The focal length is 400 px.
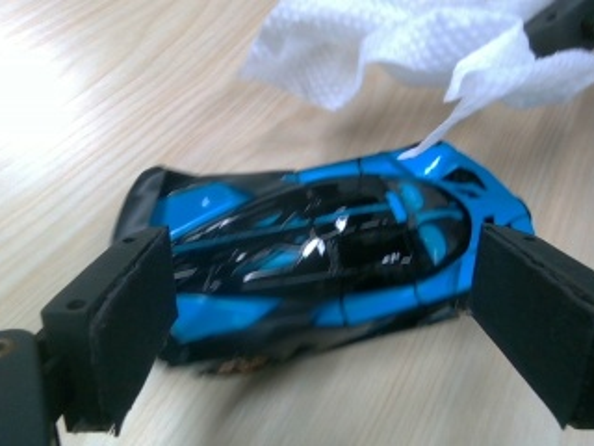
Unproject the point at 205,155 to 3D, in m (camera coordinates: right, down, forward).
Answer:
(-0.042, -0.031, 0.180)

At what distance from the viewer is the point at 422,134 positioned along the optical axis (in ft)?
0.65

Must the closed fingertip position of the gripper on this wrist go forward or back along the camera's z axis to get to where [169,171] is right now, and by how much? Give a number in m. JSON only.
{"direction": "forward", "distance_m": 0.019}

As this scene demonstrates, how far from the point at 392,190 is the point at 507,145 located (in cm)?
9.9

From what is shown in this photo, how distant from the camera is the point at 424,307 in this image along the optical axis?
0.13 m

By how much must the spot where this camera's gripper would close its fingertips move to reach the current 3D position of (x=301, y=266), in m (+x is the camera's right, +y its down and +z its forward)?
(-0.005, 0.007, 0.007)

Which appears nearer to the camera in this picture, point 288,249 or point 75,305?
point 75,305

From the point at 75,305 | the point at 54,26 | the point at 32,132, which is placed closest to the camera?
the point at 75,305

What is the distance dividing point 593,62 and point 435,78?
4.8 centimetres

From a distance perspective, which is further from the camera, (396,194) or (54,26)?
(54,26)

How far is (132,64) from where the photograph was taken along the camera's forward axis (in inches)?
8.26

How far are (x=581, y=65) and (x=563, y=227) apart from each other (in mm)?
71

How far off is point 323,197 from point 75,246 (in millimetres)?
97

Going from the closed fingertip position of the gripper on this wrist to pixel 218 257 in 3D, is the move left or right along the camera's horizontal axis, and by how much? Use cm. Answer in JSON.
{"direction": "left", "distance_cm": 3.0}

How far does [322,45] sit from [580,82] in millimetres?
91

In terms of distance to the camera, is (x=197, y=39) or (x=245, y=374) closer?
(x=245, y=374)

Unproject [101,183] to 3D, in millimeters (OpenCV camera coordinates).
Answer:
(-83, -17, 167)

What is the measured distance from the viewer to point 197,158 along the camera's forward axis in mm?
178

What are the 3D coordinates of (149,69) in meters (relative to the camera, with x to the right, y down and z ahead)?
(-0.078, -0.081, 0.208)

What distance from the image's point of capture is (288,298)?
0.12m

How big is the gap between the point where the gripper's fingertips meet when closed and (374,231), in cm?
2.2

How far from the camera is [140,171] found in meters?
0.17

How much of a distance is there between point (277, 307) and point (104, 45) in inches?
7.42

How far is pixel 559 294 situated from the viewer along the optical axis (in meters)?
0.07

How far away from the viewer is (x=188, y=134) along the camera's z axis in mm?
186

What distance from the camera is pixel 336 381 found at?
5.22 inches

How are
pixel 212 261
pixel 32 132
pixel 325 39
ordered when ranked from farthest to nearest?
pixel 32 132, pixel 325 39, pixel 212 261
